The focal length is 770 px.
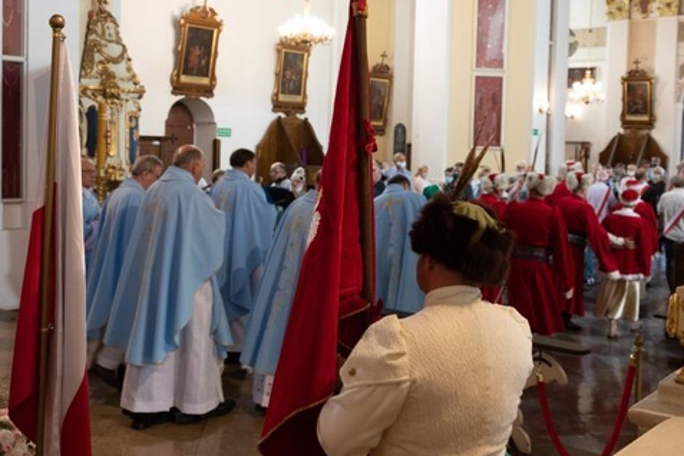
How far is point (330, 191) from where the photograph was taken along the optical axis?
223 cm

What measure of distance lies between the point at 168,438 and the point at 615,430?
8.96ft

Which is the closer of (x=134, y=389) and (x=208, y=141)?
(x=134, y=389)

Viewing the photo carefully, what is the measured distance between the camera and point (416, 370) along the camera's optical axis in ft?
6.01

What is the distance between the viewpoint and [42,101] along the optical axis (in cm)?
828

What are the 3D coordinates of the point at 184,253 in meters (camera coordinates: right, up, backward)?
(-1.00, -0.16, -4.93)

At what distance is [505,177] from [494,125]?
5.46 metres

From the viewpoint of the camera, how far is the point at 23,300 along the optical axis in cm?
258

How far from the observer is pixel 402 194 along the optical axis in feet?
19.3

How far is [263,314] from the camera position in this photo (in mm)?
5242

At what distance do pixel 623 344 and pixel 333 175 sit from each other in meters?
6.20

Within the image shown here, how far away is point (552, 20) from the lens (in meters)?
14.5

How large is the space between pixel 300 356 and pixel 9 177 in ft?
22.9

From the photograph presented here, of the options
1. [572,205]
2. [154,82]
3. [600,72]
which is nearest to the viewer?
[572,205]

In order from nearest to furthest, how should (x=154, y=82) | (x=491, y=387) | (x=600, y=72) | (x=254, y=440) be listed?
1. (x=491, y=387)
2. (x=254, y=440)
3. (x=154, y=82)
4. (x=600, y=72)

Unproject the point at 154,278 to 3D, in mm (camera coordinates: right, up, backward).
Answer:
(-1195, -320, -4973)

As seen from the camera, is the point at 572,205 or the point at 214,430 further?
the point at 572,205

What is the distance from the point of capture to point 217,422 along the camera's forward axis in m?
5.23

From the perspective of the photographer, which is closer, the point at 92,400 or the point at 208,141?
the point at 92,400

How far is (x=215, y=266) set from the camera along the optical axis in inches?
199

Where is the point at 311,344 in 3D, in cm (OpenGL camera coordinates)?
(-8, -32, -214)

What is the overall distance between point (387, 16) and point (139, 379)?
15516 mm

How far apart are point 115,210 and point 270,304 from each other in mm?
1356
